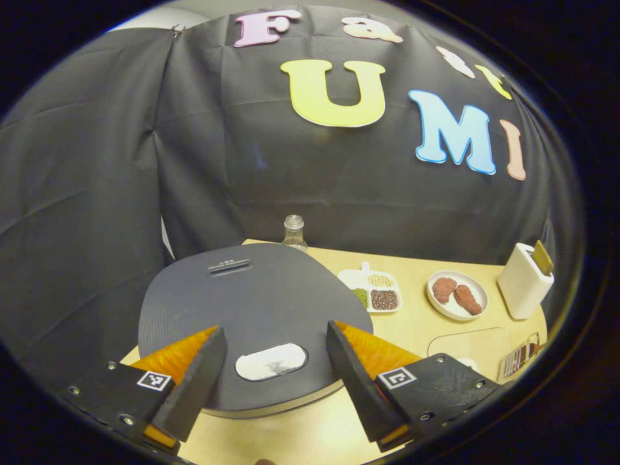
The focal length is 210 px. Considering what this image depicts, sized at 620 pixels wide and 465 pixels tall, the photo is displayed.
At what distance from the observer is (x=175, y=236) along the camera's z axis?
65.1 cm

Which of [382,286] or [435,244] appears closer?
[382,286]

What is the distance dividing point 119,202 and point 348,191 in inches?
28.61

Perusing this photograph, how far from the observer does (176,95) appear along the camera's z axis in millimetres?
457

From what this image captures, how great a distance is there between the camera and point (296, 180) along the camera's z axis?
0.62m

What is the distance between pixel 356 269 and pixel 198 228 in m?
0.56

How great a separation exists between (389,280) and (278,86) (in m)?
0.74

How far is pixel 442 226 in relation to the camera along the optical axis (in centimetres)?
62.3

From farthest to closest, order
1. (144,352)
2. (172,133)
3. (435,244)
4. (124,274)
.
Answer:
(435,244) → (172,133) → (124,274) → (144,352)

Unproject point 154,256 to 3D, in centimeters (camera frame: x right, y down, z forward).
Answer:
(-53.0, 9.3, 55.7)

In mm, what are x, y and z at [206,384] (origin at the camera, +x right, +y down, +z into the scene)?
(-54, 101, 77)

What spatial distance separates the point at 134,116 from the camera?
0.40 metres

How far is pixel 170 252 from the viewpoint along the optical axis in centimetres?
65.2

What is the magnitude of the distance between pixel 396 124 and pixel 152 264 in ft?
3.16

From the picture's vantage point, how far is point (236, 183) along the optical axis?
24.81 inches

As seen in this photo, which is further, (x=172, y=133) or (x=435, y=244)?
(x=435, y=244)

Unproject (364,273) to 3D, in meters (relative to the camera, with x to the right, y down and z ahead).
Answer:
(0.160, 0.132, 0.571)

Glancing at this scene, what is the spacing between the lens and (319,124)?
0.54m

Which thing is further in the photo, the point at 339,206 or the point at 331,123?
the point at 339,206

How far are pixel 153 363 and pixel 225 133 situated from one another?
68.6cm

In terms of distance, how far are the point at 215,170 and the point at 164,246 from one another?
359 millimetres

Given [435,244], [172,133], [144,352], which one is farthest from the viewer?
[435,244]

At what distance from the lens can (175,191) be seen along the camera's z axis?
586 millimetres
